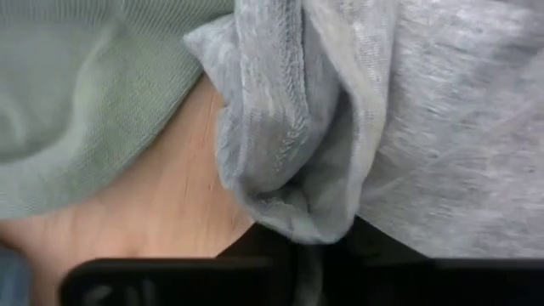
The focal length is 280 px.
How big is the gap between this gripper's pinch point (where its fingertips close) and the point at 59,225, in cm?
9.9

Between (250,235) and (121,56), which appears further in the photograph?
(121,56)

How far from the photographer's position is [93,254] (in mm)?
112

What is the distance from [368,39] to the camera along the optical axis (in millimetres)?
86

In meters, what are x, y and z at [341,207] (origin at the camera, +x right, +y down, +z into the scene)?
(0.021, 0.016, 0.084)

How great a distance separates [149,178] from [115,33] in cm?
5.3

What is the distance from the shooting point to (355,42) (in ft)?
0.280

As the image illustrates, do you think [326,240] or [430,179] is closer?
[326,240]

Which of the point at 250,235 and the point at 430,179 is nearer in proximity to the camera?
the point at 250,235

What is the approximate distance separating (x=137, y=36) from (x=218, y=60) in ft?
0.106

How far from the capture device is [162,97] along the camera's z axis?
9.6 centimetres

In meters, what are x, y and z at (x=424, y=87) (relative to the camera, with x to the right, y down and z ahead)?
(0.051, -0.022, 0.091)

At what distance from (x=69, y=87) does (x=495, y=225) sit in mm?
157

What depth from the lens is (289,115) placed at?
8.2 cm

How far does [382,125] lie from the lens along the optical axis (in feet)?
0.289

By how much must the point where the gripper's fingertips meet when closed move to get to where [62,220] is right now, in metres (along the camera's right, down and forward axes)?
(-0.097, 0.008, 0.002)

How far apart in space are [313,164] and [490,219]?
63 millimetres

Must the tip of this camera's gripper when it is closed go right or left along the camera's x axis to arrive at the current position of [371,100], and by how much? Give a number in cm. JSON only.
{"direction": "right", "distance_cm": 2.0}

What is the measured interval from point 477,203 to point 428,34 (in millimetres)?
60

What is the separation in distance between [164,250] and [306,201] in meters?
0.061

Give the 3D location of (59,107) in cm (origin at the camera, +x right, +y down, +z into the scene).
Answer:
(-7.9, -1.7, 10.0)

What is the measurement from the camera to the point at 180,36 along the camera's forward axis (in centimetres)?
9.5

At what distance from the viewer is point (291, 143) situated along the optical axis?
8.4 centimetres

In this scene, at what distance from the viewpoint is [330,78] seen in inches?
3.27
